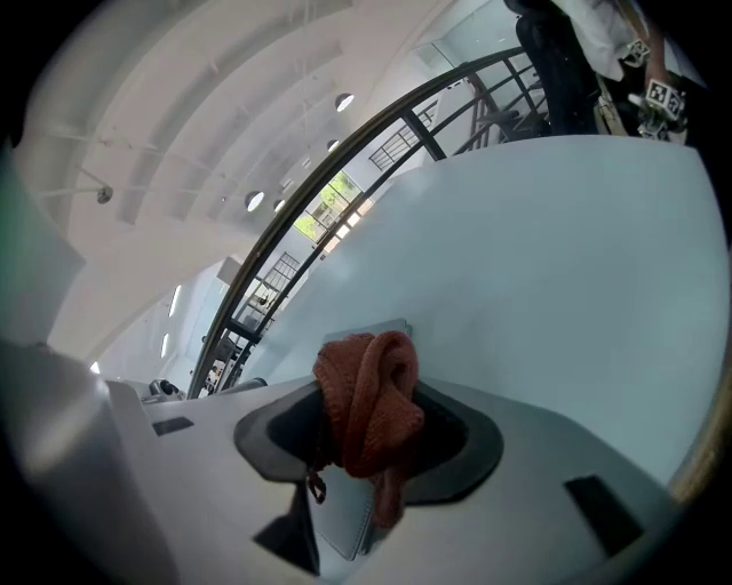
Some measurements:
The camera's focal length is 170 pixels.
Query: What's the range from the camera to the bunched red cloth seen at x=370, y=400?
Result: 0.07m
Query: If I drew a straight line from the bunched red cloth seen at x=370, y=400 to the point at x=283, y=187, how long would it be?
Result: 6.31m
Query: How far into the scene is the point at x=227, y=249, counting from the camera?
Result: 3.73m
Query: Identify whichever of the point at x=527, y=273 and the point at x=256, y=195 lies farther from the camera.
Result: The point at x=256, y=195
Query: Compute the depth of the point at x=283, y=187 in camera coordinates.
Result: 4.69m
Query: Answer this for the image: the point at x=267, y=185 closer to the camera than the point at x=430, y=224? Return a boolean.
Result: False
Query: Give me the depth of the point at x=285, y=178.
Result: 4.58m
